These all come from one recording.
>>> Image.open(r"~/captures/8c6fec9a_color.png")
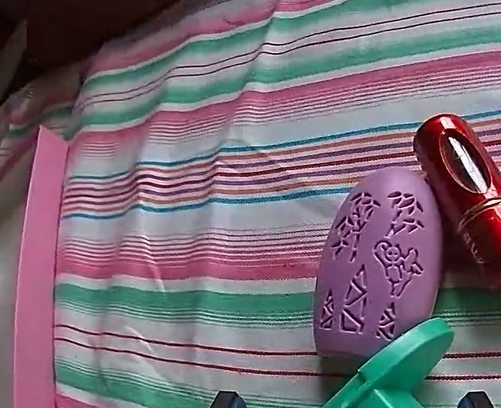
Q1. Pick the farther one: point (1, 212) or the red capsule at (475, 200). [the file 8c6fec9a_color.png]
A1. point (1, 212)

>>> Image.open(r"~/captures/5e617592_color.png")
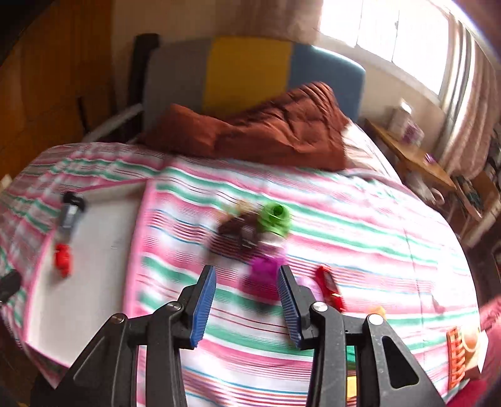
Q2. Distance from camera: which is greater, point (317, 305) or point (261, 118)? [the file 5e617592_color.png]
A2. point (261, 118)

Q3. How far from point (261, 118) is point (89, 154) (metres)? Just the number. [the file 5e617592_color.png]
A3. 0.510

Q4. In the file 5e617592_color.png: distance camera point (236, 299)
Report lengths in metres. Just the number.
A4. 0.210

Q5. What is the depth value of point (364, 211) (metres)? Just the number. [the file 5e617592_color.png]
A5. 0.339

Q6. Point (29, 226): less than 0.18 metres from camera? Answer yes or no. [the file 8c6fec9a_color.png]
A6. No.

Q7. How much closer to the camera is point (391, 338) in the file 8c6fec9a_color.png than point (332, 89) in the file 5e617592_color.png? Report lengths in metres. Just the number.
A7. 0.532

